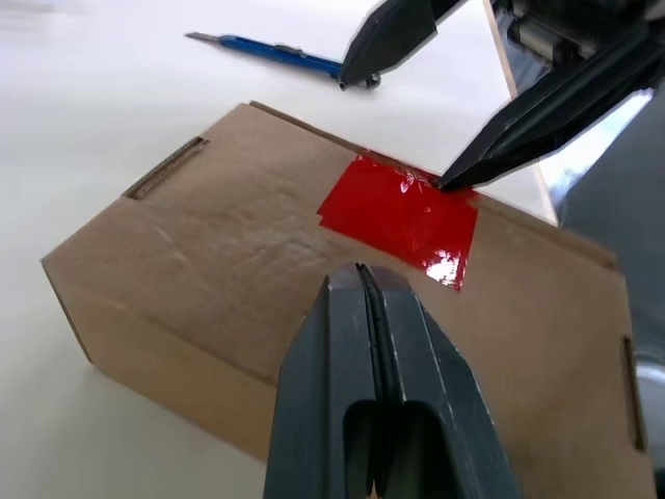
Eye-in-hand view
How far is the spot at pixel column 336, row 311 from where the picture was taken (mm)?
68 millimeters
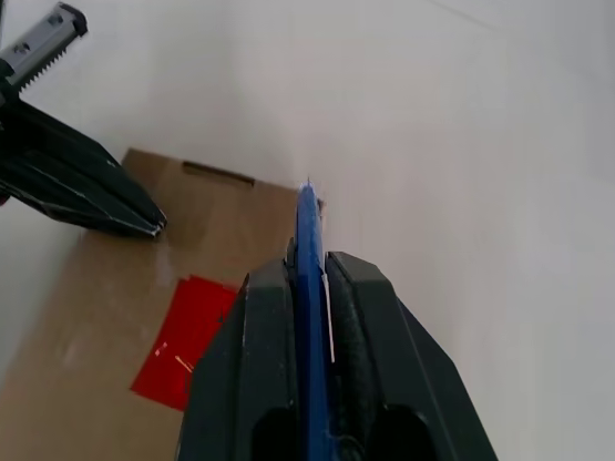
How far is the spot at pixel column 362, row 296 from where the picture was taken (mm)?
72 millimeters
